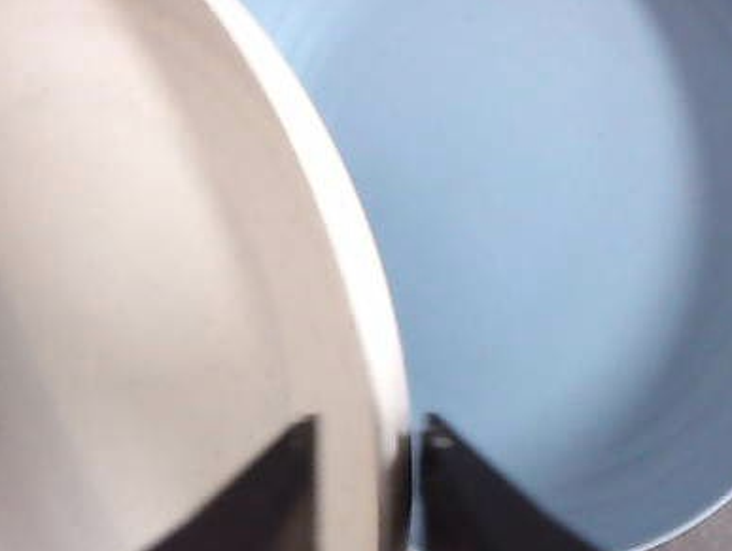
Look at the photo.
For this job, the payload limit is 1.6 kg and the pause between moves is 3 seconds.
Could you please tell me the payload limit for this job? 1.6 kg
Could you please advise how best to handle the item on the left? Gently, by its rim
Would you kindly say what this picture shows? A close-up of a cream-white dish beside a light blue one, with two dark gripper fingers on either side of the pale dish's rim.
From the camera's viewpoint, is pixel column 708, row 483 closer in than pixel column 528, row 245? Answer yes or no. Yes
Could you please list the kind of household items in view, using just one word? Dishes
